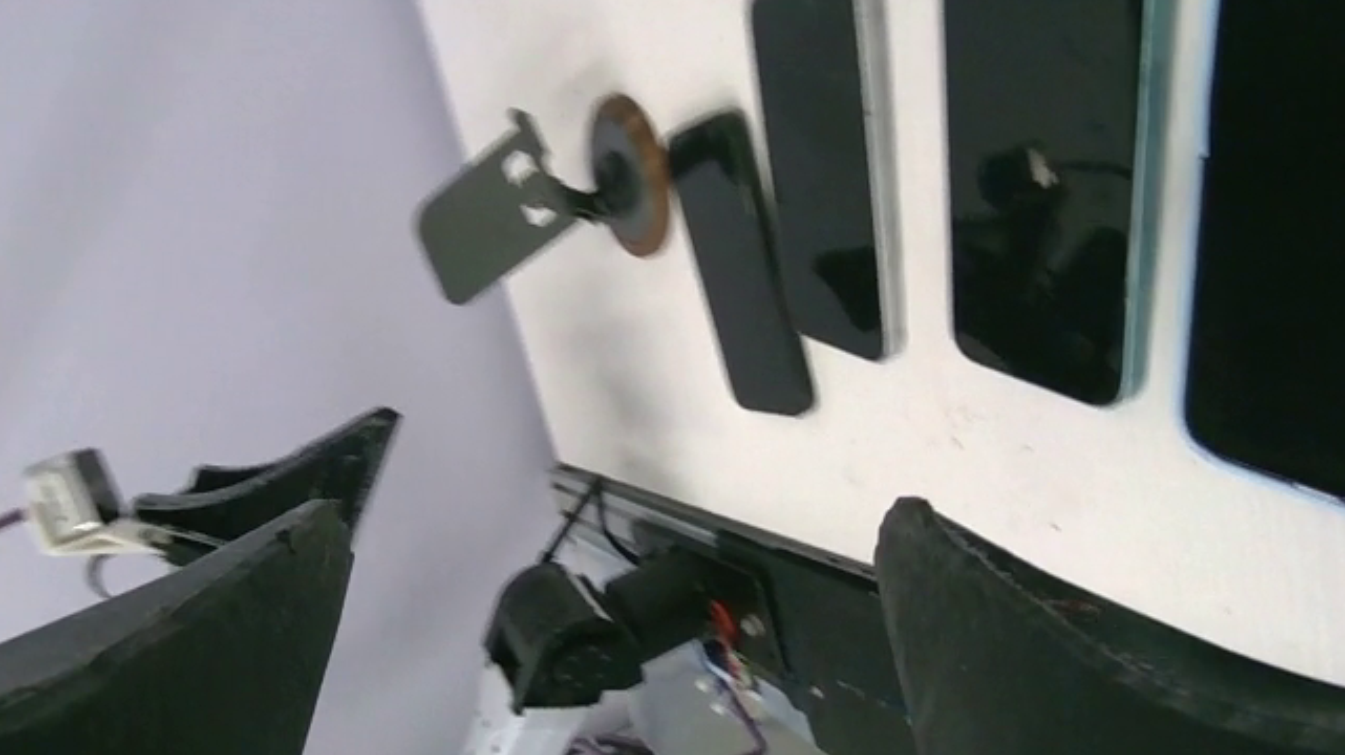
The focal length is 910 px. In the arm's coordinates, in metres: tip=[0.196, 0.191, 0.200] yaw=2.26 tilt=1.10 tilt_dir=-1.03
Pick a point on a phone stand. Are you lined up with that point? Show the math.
Phone stand: pixel (506, 206)
Going straight down, the gripper lands at: (1319, 231)
Error right in the picture ≈ -0.340 m
Error up in the picture ≈ -0.150 m (as if seen from straight overhead; perspective puts the point's pixel above the landing spot)
Picture right, in the arm's axes = (cos(yaw), sin(yaw)) = (cos(2.26), sin(2.26)) = (-0.636, 0.772)
Picture up, in the arm's axes = (-sin(yaw), cos(yaw)) = (-0.772, -0.636)
Move = error right × picture right + error up × picture up = -0.340 × (-0.636, 0.772) + (-0.150) × (-0.772, -0.636) = (0.332, -0.167) m
New position = tip + move = (0.196, 0.191) + (0.332, -0.167) = (0.528, 0.024) m
Distance to move = √(0.332² + (-0.167)²) = 0.372 m
Lined up (within 0.02 m)? 0.372 ≥ 0.02, so no
